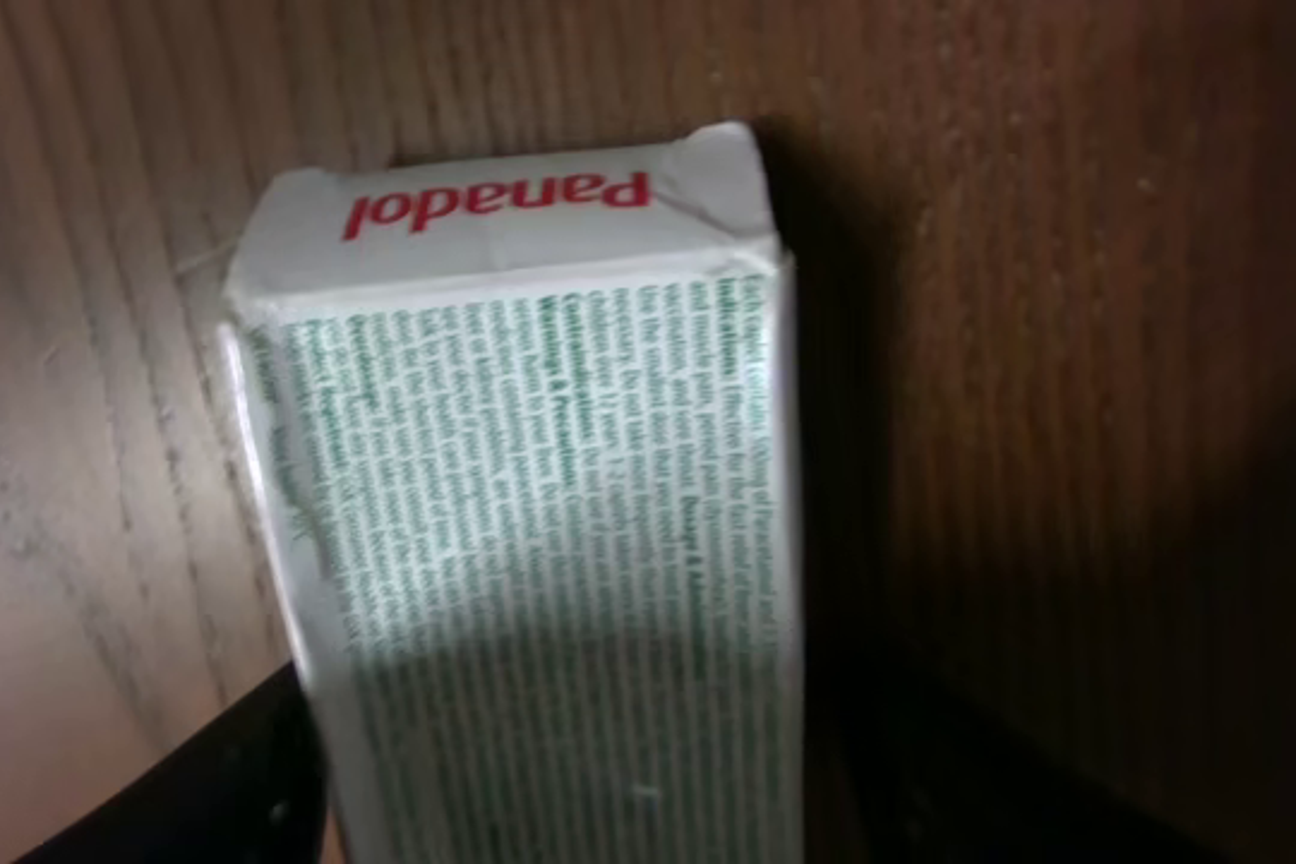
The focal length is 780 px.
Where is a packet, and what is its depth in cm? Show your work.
Position in the image: (510, 334)
Edges: (259, 506), (792, 492)
Size in the image = sqrt((792 - 259)^2 + (506 - 492)^2) = 533 px
True size ≈ 4.9 cm
Distance = focal length * true size / size in the image = 780 * 4.9 / 533 = 7.2 cm
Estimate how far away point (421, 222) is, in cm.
7.3
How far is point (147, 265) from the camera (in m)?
0.10
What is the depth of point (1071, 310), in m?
0.08
